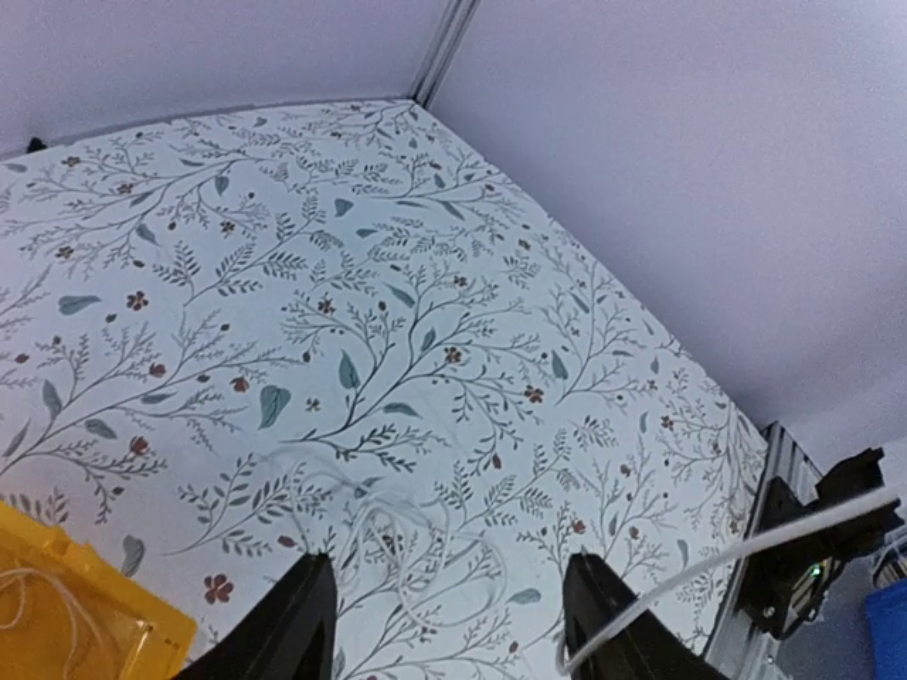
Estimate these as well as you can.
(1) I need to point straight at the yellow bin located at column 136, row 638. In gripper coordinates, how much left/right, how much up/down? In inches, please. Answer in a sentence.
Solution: In the gripper frame, pointing the fingers straight at the yellow bin located at column 136, row 638 calls for a shift of 5.2 in to the left and 3.6 in down.
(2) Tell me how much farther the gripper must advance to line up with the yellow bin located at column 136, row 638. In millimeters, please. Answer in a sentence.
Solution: The forward offset of the yellow bin located at column 136, row 638 from the gripper's fingertips along the approach axis is 13 mm.
